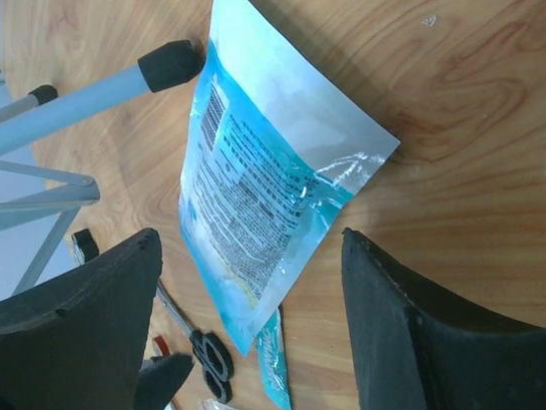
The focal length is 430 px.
How far is the point at (x=211, y=263) from where the picture was taken?
1) 6.0 inches 2) 9.4 inches
-> 2
What's the 3D distance the point at (x=131, y=132) to the point at (x=361, y=186)?
1) 25.2 inches 2) 12.2 inches 3) 17.5 inches 4) 8.5 inches
-> 4
Order the point at (x=131, y=132) and the point at (x=73, y=285) by distance to the camera: which is closest?
1) the point at (x=73, y=285) 2) the point at (x=131, y=132)
-> 1
Could you estimate how far the point at (x=5, y=127) is from the camera?
1) 22.7 inches 2) 7.5 inches 3) 39.6 inches 4) 13.0 inches
-> 2
Which is further off, the point at (x=361, y=186) or the point at (x=147, y=114)?
1) the point at (x=147, y=114) 2) the point at (x=361, y=186)
-> 1
